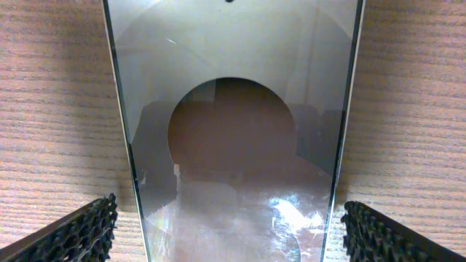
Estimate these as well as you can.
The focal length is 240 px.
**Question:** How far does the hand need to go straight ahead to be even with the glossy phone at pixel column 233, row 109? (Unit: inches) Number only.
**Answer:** 0.4

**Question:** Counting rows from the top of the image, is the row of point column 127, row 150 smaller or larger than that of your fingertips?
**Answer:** smaller

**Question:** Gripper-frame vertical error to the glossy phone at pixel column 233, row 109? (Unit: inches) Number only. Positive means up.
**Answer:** 1.6

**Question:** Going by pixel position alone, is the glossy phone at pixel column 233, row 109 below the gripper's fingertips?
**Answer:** no

